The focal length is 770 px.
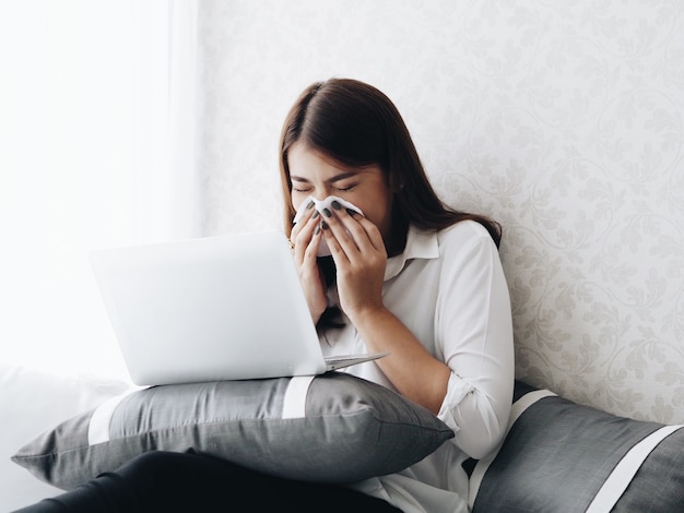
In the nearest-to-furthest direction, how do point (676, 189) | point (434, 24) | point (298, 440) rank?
point (298, 440) → point (676, 189) → point (434, 24)

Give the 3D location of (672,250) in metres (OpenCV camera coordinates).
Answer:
(0.56, -0.01, 1.31)

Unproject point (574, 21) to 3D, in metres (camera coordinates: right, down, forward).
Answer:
(0.43, -0.44, 1.44)

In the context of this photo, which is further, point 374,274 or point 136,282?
point 374,274

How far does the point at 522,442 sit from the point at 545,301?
310mm

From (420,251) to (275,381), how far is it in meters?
0.48

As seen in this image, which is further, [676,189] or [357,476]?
[676,189]

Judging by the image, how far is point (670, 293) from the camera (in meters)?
1.31

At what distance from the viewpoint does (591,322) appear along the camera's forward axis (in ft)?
4.63

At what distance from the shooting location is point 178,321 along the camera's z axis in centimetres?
113

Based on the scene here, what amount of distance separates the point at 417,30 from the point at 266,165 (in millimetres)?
545

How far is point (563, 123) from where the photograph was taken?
1453 mm

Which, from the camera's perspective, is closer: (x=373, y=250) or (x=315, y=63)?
(x=373, y=250)

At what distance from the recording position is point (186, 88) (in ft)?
6.84

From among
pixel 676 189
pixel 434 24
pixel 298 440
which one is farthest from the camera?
pixel 434 24

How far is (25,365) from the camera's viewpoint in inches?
55.9

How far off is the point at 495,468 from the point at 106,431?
0.63 metres

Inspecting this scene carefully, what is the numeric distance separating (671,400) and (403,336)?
0.47 m

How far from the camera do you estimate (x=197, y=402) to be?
1111mm

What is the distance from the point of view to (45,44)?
1723 mm

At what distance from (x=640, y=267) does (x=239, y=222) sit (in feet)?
3.50

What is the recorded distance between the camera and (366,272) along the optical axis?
1426mm

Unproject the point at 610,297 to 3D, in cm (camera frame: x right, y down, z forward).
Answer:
(48, 7, 139)
